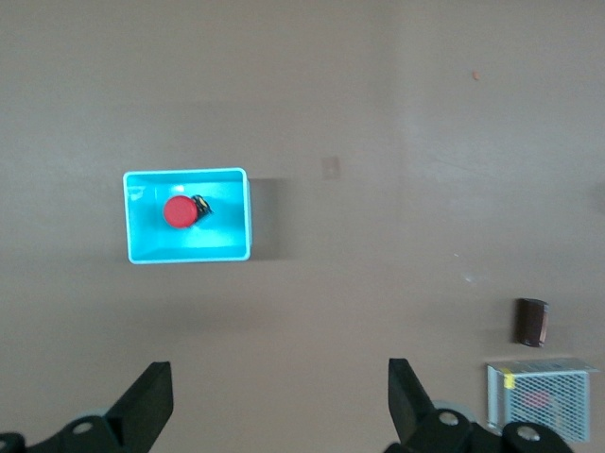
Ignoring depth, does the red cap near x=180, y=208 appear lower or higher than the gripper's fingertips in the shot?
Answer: Higher
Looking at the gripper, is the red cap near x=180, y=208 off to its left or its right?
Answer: Left
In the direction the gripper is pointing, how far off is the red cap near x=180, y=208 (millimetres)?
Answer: Approx. 264 millimetres
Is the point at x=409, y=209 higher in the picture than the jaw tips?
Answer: Yes
